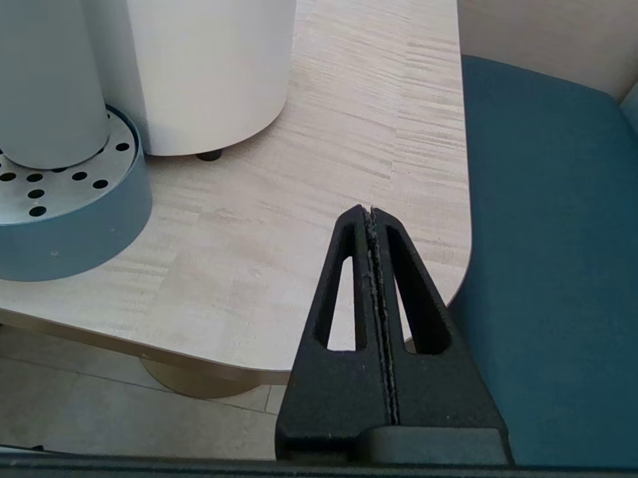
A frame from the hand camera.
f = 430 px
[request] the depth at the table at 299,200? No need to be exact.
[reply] 0.32 m
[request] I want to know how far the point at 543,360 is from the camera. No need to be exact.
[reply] 0.59 m
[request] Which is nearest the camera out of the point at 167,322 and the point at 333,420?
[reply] The point at 333,420
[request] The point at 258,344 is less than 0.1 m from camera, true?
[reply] Nope
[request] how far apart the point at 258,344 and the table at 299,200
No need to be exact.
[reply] 0.12 m
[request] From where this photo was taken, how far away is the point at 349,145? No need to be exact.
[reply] 0.37 m
